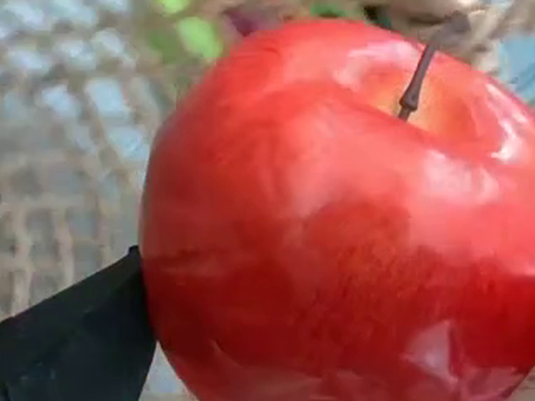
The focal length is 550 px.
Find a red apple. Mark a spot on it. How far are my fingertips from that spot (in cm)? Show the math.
Where the fingertips would meet: at (359, 266), depth ≈ 10.9 cm
Red apple: at (364, 245), depth ≈ 7.6 cm
Ahead = object depth − fingertip depth = 7.6 − 10.9 = -3.3 cm
Right of the fingertips ≈ -0.2 cm
Down from the fingertips ≈ -0.8 cm
Distance = √(ahead² + right² + down²) = √((-3.3)² + (-0.2)² + (-0.8)²) = 3.4 cm
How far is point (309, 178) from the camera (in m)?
0.077
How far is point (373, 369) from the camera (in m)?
0.082
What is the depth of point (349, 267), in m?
0.077
